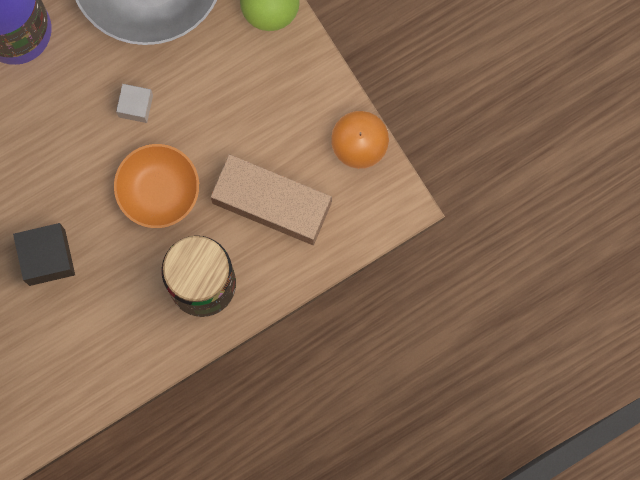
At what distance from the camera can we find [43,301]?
2764 millimetres

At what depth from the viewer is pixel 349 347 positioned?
337.1 cm

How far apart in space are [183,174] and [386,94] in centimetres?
71.2

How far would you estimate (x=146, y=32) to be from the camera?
2.792m

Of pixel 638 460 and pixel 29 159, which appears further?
pixel 638 460

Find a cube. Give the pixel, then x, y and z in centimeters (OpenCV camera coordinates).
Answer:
[44,254], at (-32.0, 1.7, 271.5)

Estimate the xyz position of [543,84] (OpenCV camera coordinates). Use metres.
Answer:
(0.328, -0.228, 3.425)

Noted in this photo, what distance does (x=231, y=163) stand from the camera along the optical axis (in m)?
2.734

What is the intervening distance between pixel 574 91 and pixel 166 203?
870 millimetres

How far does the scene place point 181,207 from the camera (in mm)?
2767

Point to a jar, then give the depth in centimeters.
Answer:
[199,276], 262.3 centimeters

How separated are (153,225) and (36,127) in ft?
0.625

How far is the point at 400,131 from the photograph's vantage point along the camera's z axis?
341.6 cm

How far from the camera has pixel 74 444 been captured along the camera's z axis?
2.740 metres

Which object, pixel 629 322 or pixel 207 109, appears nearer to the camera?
pixel 207 109

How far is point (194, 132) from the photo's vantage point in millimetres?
2792

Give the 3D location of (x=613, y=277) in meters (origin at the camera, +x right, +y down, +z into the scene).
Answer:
(0.425, 0.054, 3.384)

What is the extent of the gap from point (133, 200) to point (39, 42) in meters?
0.217
